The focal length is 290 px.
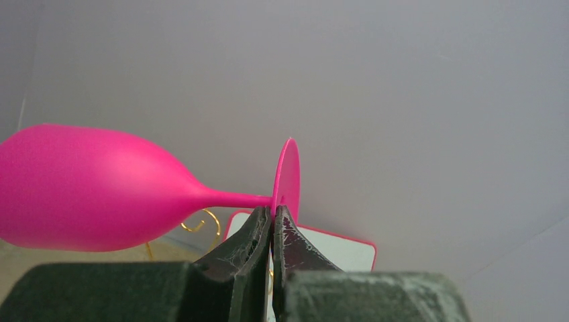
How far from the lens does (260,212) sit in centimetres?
12.6

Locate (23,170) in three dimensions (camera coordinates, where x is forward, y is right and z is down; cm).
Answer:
(10.1, -9.4, 0.2)

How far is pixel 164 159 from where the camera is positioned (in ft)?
0.411

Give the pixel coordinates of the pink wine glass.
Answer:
[101, 188]

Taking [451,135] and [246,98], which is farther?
[451,135]

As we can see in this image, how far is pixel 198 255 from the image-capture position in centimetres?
74.0

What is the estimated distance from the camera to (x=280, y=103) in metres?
0.536

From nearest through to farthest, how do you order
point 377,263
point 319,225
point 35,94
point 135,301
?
point 135,301
point 35,94
point 319,225
point 377,263

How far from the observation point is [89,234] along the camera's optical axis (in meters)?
0.108

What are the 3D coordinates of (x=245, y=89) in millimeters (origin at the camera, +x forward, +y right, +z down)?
(520, -79, -134)

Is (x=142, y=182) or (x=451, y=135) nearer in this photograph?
(x=142, y=182)

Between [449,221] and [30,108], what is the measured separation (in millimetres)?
951

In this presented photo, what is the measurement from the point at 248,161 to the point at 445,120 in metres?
0.403

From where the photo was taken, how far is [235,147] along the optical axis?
0.587 metres

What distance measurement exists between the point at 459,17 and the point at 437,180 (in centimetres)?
33.9

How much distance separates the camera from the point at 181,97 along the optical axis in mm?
529

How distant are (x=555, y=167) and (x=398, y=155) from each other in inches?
14.81

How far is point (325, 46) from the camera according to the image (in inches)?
19.01
